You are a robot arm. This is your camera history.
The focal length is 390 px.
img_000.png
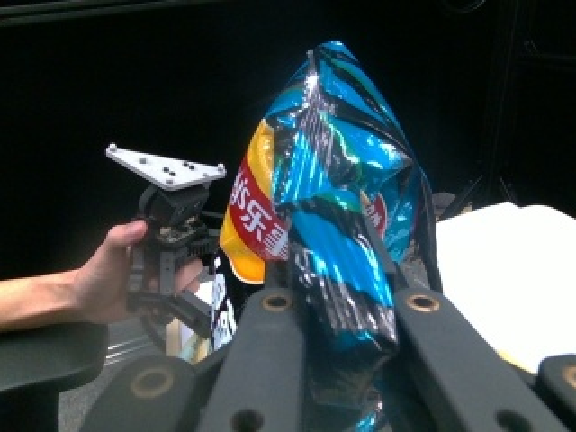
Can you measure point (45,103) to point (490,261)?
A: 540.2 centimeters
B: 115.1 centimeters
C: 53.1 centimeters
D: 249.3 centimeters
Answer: B: 115.1 centimeters
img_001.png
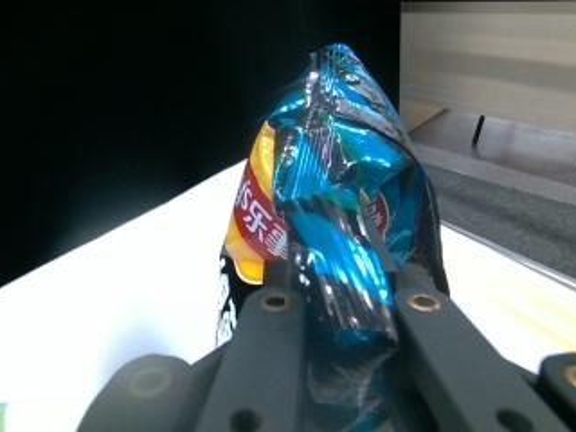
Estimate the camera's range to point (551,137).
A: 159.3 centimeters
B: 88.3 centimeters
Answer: A: 159.3 centimeters
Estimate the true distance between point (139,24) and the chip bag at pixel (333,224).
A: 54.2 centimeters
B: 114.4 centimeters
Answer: B: 114.4 centimeters
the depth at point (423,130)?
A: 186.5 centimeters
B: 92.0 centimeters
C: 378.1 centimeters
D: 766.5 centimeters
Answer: A: 186.5 centimeters
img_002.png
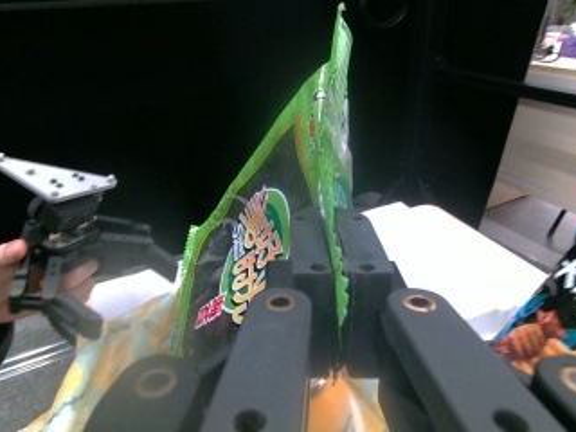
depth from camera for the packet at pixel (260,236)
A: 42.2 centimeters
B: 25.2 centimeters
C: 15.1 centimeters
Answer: C: 15.1 centimeters
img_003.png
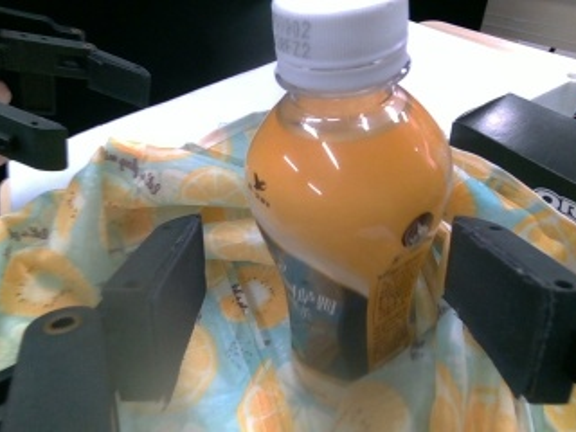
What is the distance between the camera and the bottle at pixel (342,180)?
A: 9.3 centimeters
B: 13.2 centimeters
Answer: A: 9.3 centimeters
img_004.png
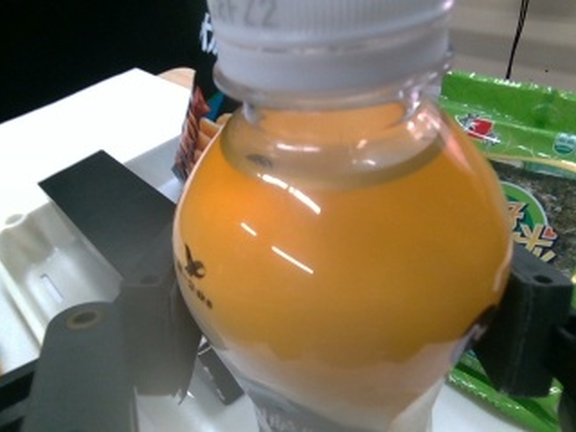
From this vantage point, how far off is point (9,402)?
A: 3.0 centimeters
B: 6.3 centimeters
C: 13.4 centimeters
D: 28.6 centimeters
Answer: B: 6.3 centimeters
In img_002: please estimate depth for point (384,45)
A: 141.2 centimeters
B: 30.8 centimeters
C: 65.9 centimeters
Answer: A: 141.2 centimeters
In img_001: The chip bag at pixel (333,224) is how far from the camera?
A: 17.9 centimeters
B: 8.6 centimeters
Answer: B: 8.6 centimeters
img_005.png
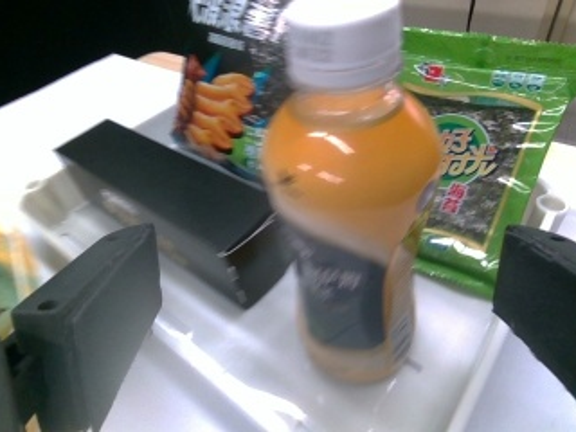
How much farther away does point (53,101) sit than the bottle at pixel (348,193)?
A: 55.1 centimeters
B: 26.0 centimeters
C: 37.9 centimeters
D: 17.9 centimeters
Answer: C: 37.9 centimeters
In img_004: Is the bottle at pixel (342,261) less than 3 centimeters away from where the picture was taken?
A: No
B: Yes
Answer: A: No
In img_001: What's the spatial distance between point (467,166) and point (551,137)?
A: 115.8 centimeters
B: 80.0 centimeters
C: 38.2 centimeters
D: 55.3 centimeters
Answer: C: 38.2 centimeters
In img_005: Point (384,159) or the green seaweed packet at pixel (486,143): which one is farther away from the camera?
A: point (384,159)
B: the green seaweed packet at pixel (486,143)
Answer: B: the green seaweed packet at pixel (486,143)
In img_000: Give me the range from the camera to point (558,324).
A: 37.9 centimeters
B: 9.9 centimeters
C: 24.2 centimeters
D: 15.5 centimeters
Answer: A: 37.9 centimeters
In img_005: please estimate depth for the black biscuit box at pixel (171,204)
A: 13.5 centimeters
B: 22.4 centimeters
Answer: B: 22.4 centimeters
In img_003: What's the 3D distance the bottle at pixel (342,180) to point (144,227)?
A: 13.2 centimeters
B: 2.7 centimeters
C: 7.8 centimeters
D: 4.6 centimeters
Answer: A: 13.2 centimeters
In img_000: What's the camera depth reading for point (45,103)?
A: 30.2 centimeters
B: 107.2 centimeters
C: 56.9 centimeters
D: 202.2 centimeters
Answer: B: 107.2 centimeters
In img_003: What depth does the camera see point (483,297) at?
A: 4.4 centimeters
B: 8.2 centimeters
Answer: B: 8.2 centimeters
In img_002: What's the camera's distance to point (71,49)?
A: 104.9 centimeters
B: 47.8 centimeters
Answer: A: 104.9 centimeters
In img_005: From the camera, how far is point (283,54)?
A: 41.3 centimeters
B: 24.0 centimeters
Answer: B: 24.0 centimeters
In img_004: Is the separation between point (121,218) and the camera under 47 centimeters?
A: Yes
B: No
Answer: A: Yes
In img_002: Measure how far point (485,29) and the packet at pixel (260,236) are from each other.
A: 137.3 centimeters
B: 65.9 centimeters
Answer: A: 137.3 centimeters
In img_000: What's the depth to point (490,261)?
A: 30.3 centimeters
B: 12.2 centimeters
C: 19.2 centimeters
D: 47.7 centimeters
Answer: D: 47.7 centimeters
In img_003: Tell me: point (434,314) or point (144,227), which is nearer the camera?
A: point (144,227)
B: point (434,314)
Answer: B: point (434,314)
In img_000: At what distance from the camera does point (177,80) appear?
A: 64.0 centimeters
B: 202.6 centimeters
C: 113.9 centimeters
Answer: C: 113.9 centimeters
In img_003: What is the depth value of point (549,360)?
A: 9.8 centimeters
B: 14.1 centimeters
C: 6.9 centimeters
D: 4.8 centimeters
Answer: C: 6.9 centimeters
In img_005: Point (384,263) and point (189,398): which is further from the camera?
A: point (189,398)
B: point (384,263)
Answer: A: point (189,398)
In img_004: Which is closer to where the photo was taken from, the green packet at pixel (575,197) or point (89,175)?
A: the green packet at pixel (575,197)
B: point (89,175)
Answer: A: the green packet at pixel (575,197)
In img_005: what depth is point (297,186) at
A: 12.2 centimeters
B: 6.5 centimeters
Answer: A: 12.2 centimeters
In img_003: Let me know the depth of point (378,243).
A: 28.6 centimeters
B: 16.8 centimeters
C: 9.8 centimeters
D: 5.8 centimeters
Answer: C: 9.8 centimeters
